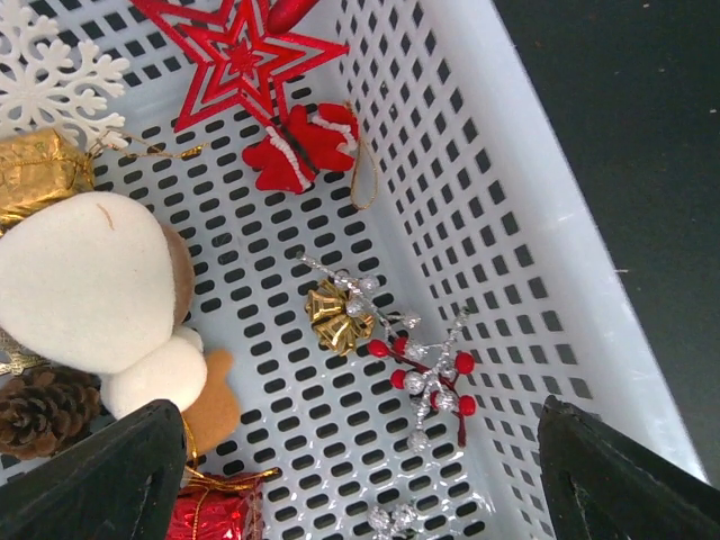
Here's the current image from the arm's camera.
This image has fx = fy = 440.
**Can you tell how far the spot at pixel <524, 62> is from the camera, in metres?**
Close to 0.23 m.

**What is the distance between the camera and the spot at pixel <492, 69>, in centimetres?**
It's about 12 cm away.

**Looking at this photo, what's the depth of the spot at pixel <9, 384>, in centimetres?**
That's 18 cm.

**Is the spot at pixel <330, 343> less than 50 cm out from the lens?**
yes

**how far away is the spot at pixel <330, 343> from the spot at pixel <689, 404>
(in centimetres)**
~18 cm

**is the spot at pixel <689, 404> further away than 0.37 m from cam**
no

